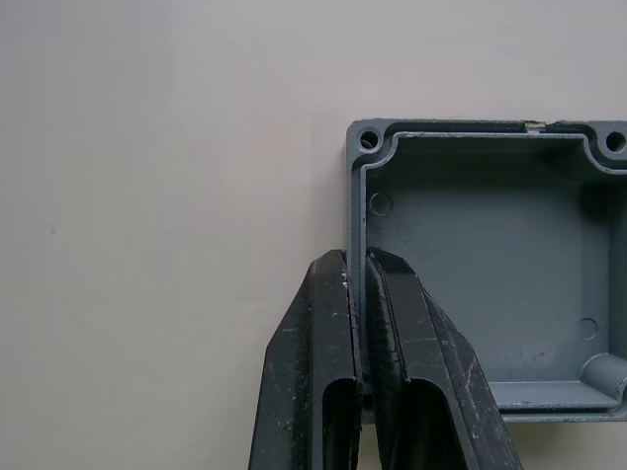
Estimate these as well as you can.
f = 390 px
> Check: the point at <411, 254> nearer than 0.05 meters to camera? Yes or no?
No
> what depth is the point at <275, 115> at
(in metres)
0.110 meters
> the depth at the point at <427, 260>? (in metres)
0.102 meters
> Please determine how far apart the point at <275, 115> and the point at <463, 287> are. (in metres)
0.070 meters
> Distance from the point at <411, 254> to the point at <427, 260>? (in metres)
0.005 meters
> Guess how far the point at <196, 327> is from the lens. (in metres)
0.107 meters
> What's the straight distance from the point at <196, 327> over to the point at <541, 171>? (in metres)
0.101 meters
